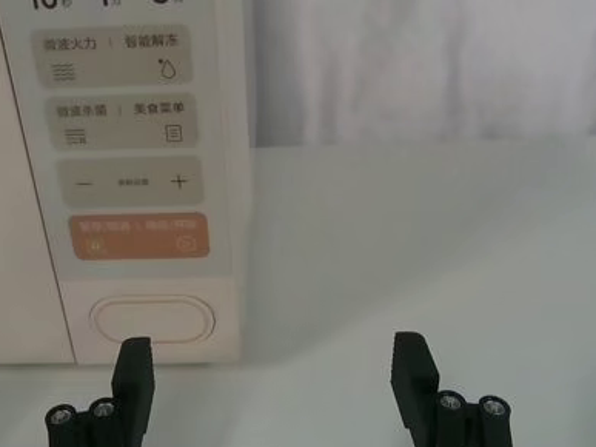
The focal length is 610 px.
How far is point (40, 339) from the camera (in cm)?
28.7
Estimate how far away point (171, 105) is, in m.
0.23
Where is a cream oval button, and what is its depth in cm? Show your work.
Location: (171, 318)
Endpoints: (91, 319), (213, 319)
Apparent size = 213 − 91 = 122 px
Real size ≈ 5.6 cm
Distance from the camera = focal length × real size ÷ apparent size = 610 × 5.6 ÷ 122 = 28.0 cm
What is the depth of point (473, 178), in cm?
46.7
